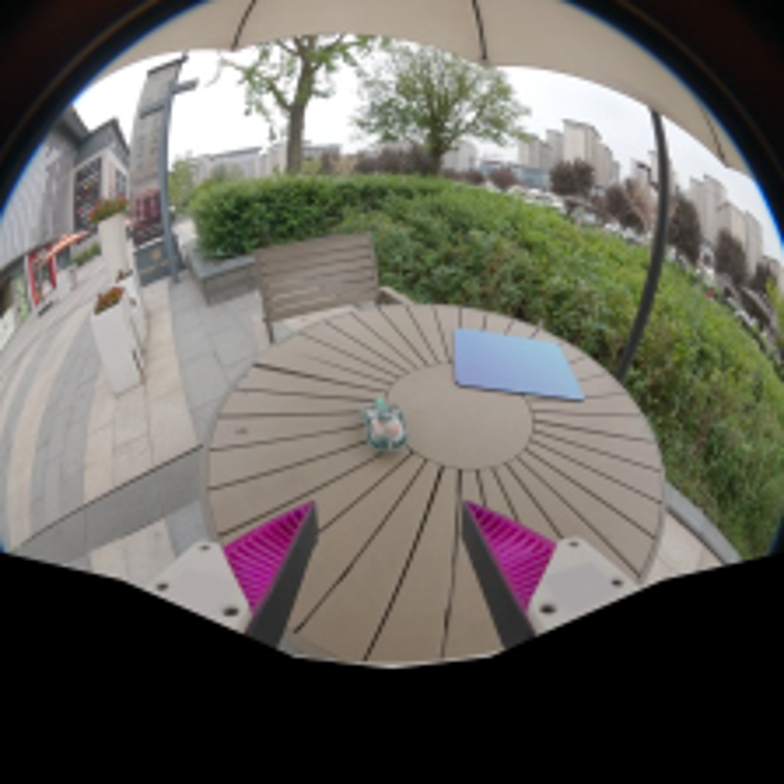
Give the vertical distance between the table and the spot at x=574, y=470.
The spot at x=574, y=470 is 0.0cm above the table.
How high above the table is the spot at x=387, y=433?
The spot at x=387, y=433 is 2.0cm above the table.
